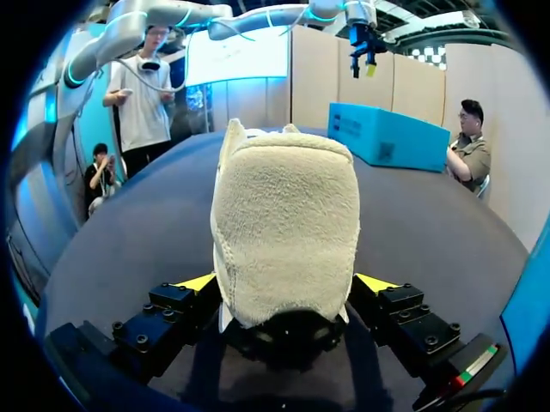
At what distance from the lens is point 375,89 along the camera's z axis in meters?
1.751

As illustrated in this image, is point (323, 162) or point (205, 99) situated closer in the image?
point (323, 162)

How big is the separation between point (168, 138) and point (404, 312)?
141.5cm

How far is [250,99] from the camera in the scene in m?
1.646

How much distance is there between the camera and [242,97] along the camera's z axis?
163.7cm

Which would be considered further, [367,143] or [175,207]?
[367,143]

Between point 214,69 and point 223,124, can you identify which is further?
point 223,124

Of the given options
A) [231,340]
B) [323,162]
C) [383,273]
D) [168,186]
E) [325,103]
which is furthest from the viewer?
[325,103]

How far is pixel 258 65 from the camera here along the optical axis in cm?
133.8

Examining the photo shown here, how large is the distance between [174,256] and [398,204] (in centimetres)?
31.4

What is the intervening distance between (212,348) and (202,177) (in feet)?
1.032

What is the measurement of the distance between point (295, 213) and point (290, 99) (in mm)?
1994

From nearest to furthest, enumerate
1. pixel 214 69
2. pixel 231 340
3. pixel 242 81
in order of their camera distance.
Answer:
pixel 231 340, pixel 214 69, pixel 242 81

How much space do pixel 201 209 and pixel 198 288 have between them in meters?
0.178

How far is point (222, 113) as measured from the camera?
1756 mm

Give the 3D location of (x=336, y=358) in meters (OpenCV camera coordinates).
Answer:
(0.033, 0.099, 0.088)

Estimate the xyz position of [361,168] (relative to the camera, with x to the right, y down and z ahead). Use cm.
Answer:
(16.5, -9.4, 37.2)

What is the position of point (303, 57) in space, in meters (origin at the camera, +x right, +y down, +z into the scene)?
(0.178, -1.651, 1.427)

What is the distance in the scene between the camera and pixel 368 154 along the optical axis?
0.397 metres

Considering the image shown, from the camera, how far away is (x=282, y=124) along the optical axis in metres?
1.806

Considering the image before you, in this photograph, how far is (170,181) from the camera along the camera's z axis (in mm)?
322

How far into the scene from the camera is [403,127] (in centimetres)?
33.6

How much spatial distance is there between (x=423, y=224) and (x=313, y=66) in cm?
208.7
